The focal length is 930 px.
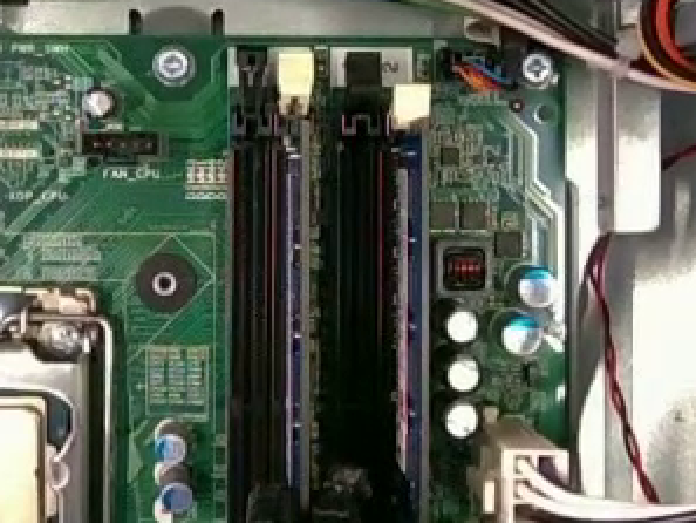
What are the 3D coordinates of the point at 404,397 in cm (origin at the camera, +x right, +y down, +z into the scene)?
(1.0, 2.4, 17.1)

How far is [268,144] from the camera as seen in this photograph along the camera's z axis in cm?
17.2

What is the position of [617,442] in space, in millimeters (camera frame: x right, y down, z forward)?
(56, 38, 208)

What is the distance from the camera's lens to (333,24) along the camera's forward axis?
0.625ft

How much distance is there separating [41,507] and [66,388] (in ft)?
0.08

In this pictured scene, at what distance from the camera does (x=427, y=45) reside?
186mm

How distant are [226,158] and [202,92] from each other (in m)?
0.01

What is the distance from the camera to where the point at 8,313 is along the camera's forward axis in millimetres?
179

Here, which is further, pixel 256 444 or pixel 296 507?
pixel 256 444

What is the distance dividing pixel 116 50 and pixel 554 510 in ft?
0.38

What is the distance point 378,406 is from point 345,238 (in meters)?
0.03

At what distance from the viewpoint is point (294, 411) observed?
0.18m

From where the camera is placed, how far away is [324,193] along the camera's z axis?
0.573 feet

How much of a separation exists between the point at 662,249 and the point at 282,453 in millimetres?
94

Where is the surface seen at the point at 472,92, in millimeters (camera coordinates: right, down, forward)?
(25, -34, 188)

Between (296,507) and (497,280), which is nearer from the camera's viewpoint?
(296,507)

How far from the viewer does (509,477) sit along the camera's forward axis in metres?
0.17

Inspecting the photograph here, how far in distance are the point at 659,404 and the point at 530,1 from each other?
0.304 ft

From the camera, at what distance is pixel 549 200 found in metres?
0.19

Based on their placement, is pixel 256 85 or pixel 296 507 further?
pixel 256 85

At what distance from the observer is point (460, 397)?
0.18 m
